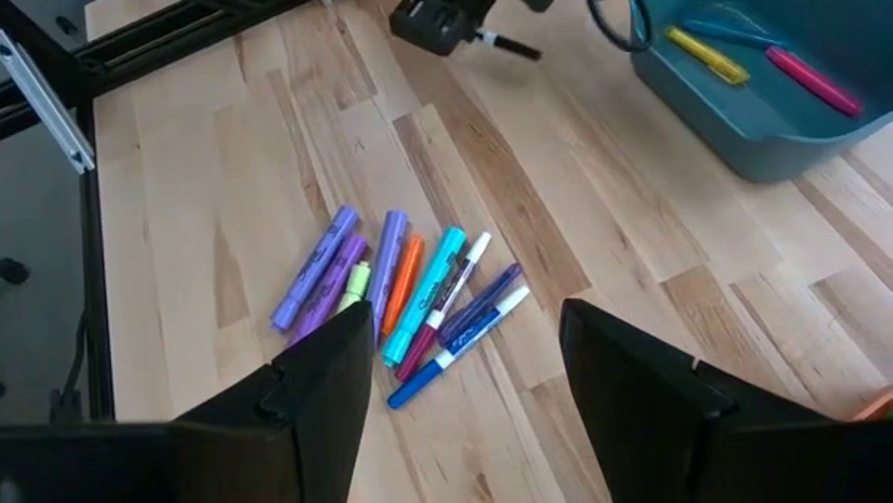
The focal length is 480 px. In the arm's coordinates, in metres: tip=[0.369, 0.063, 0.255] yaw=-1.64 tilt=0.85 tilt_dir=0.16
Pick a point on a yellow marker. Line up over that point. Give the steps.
Yellow marker: pixel (730, 71)
Going straight down, the gripper lands at: (537, 424)
Gap right in the image ≈ 0.195 m
Gap up in the image ≈ 0.282 m
Image right, in the arm's axes = (cos(yaw), sin(yaw)) = (cos(-1.64), sin(-1.64)) = (-0.069, -0.998)
Image up, in the arm's axes = (-sin(yaw), cos(yaw)) = (0.998, -0.069)
Move = gap right × image right + gap up × image up = 0.195 × (-0.069, -0.998) + 0.282 × (0.998, -0.069) = (0.268, -0.214) m
New position = tip + move = (0.369, 0.063) + (0.268, -0.214) = (0.637, -0.151) m
Length of the move = √(0.268² + (-0.214)²) = 0.343 m
Lined up to begin with (within 0.02 m)? 0.343 ≥ 0.02, so no
